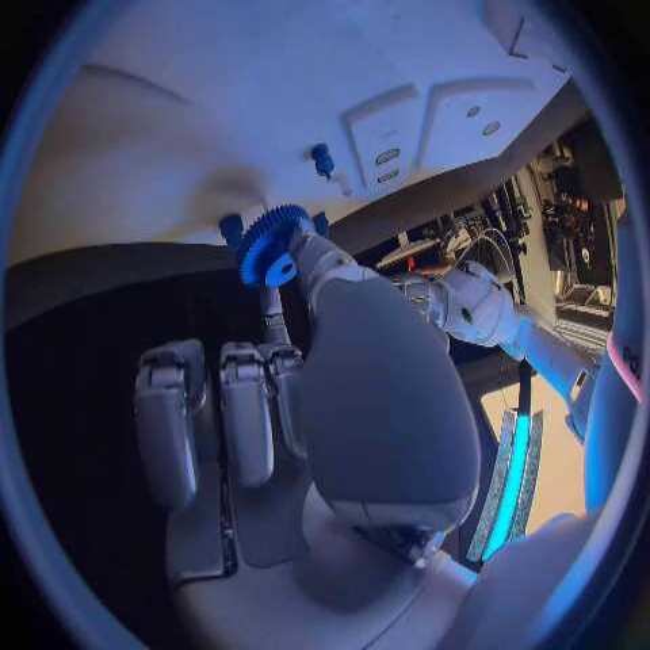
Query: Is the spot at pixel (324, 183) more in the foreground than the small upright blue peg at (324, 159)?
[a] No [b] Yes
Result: a
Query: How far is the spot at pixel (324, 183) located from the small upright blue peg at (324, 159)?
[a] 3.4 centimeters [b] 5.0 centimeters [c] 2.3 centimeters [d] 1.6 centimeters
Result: b
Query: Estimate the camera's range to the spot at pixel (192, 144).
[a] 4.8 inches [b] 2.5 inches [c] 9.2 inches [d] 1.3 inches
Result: b
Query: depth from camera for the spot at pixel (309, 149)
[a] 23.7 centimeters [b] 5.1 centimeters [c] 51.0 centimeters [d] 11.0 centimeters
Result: d
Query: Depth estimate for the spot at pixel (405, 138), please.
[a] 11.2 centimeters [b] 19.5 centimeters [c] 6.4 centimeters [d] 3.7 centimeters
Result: a
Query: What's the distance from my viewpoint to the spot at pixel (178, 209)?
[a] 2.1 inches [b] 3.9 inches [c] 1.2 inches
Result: b
